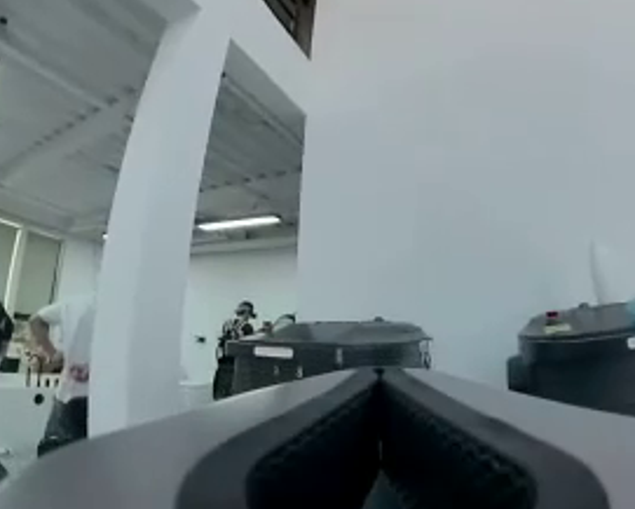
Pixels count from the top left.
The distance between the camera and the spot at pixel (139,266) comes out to 1.12 m.
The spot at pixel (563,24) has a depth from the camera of 1.48 m.
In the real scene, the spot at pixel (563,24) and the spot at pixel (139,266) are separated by 2.44 m, point to point.
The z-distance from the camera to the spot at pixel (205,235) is 5.48 m.
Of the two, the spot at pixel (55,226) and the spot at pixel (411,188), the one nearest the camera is the spot at pixel (411,188).
